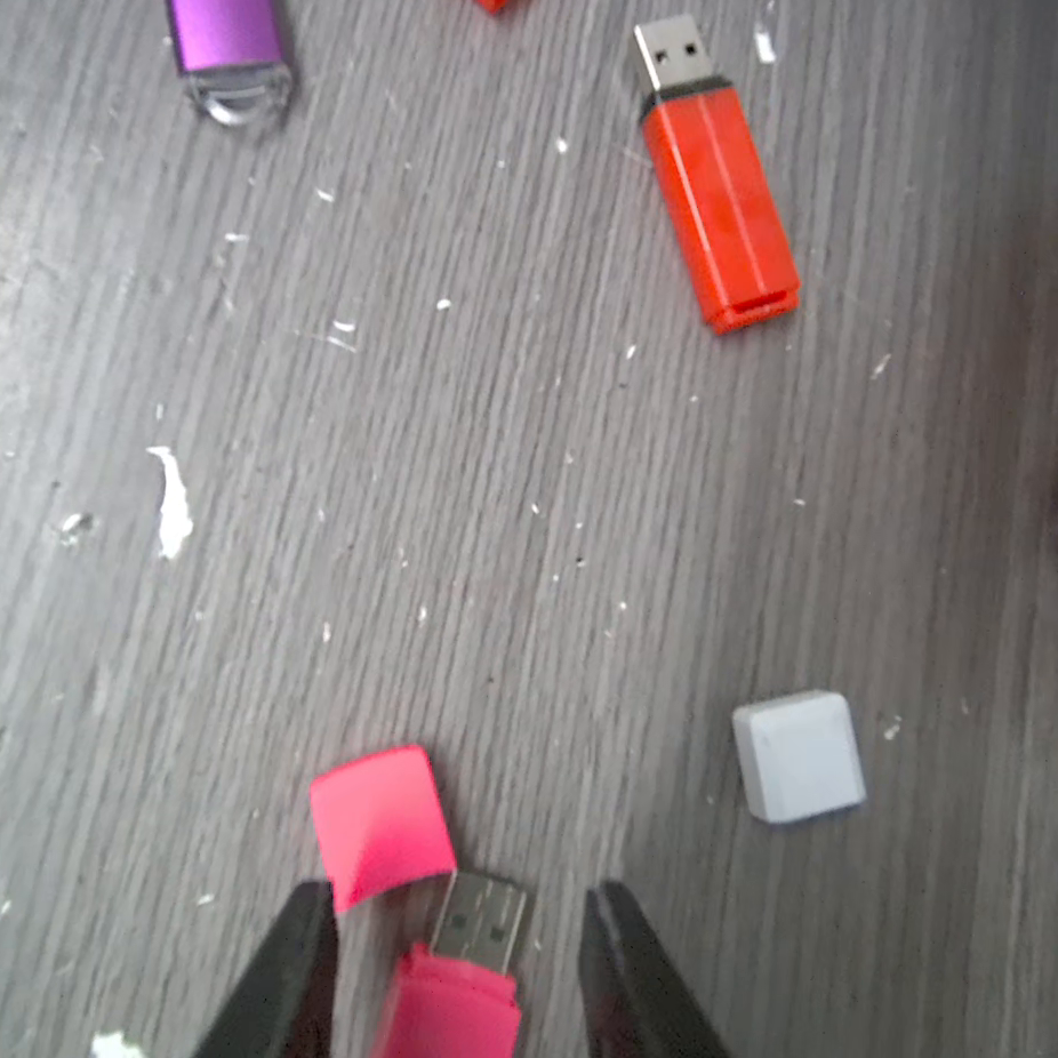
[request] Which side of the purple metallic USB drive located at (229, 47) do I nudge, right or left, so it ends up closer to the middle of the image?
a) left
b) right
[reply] a) left
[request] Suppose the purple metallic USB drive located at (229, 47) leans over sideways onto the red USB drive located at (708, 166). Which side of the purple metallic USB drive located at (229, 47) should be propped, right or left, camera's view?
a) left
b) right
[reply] b) right
